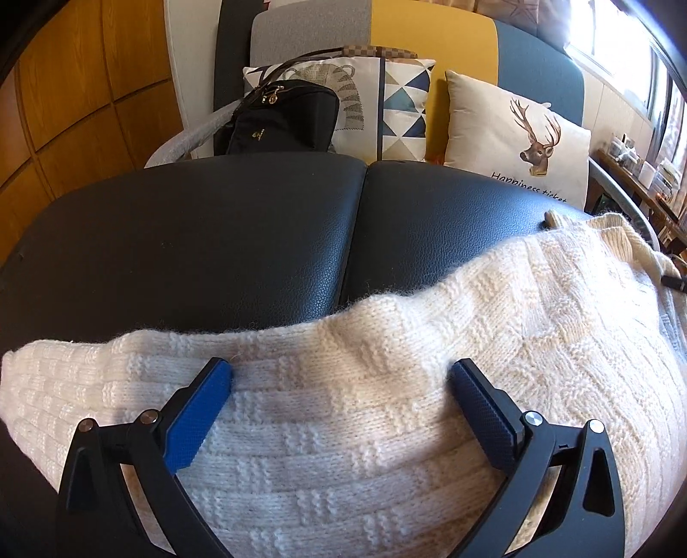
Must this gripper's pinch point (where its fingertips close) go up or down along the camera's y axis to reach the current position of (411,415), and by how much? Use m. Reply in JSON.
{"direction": "down", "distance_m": 0.021}

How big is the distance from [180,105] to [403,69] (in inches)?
40.88

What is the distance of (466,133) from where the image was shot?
20.21 inches

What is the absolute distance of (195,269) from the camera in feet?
0.567

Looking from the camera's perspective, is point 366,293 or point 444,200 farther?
point 444,200

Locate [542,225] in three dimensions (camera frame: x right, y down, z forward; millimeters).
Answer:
(198, -61, 197)

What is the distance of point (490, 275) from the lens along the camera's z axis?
0.472 feet

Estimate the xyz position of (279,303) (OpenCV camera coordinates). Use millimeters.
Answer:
(-36, 9, 157)

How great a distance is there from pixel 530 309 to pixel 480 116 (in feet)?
1.952

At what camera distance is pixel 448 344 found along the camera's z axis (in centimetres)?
12.2

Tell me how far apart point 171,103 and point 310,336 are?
4.403 feet

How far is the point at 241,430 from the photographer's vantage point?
101mm

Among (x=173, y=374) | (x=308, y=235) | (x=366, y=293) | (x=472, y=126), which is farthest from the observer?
(x=472, y=126)

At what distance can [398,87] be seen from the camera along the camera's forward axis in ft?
1.525

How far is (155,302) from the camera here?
15.5cm

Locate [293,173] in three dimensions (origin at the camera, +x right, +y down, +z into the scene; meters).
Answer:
(-0.046, -0.116, 0.248)

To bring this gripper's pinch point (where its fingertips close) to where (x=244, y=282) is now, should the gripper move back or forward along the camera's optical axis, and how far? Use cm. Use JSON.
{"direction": "forward", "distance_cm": 3.5}

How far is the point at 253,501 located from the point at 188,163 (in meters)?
0.374

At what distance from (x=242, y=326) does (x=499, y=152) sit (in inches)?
26.55

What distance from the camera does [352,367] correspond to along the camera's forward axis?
117 mm

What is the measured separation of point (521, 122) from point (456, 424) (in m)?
0.708

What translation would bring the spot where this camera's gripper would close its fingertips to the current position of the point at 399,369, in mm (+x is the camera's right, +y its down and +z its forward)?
(27, 2, -18)

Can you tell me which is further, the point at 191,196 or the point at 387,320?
the point at 191,196

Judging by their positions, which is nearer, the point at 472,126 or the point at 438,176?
the point at 438,176

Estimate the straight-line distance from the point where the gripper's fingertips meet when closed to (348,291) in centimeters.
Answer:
4.8

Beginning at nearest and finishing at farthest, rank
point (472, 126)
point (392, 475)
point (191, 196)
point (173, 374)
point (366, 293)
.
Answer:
point (392, 475) < point (173, 374) < point (366, 293) < point (191, 196) < point (472, 126)

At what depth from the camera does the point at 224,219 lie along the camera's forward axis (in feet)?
0.677
